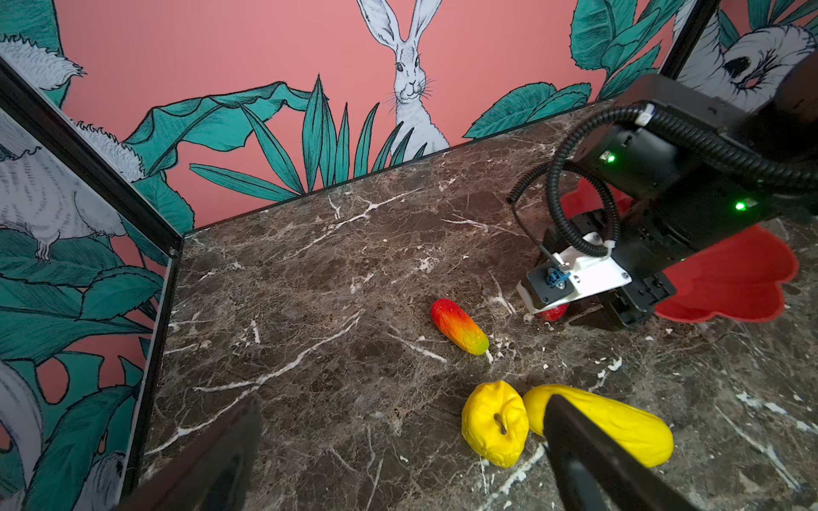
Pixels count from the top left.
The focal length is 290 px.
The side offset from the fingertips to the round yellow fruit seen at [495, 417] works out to 9 cm to the right.
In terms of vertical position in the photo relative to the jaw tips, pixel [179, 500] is further down.
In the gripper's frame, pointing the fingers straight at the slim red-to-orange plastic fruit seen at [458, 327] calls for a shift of 7 cm to the right and 15 cm down.
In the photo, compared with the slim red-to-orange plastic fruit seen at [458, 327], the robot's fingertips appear lower.
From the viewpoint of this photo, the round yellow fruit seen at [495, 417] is 26 cm away.
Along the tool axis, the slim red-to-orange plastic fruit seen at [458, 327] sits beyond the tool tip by 21 cm.
